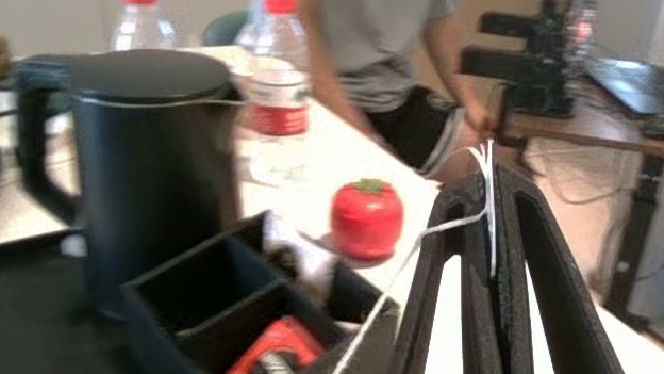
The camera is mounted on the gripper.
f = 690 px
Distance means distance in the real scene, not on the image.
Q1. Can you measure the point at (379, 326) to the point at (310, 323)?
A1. About 5.1 cm

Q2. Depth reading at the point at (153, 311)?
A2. About 48.5 cm

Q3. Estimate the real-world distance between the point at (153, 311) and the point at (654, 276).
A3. About 166.0 cm

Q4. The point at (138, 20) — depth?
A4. About 78.2 cm

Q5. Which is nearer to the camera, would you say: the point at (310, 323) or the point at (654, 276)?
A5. The point at (310, 323)

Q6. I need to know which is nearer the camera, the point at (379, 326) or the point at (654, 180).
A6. The point at (379, 326)

